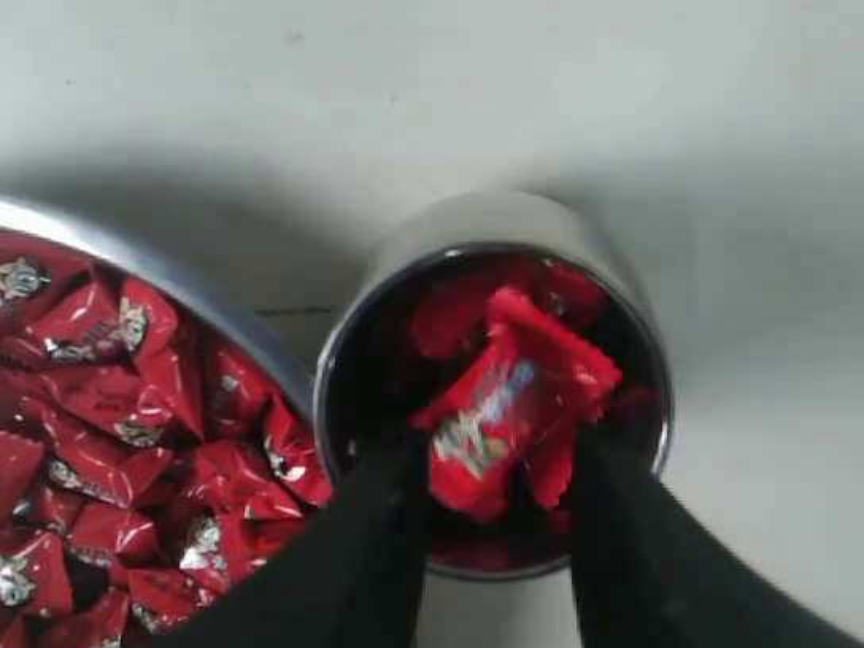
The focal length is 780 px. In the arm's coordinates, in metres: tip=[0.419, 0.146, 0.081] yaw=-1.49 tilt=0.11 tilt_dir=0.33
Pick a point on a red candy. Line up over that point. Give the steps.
Red candy: pixel (34, 574)
Spot straight below the gripper: (504, 414)
Gap right in the picture ≈ -0.129 m
Gap up in the picture ≈ -0.077 m
Picture right, in the arm's axes = (cos(yaw), sin(yaw)) = (cos(-1.49), sin(-1.49)) = (0.081, -0.997)
Picture up, in the arm's axes = (-sin(yaw), cos(yaw)) = (0.997, 0.081)
Move = gap right × picture right + gap up × picture up = -0.129 × (0.081, -0.997) + (-0.077) × (0.997, 0.081) = (-0.087, 0.122) m
Goal = tip + move = (0.419, 0.146) + (-0.087, 0.122) = (0.332, 0.268) m
Distance to move = √((-0.087)² + 0.122²) = 0.150 m
Lined up before moving (within 0.02 m)? 0.150 ≥ 0.02, so no
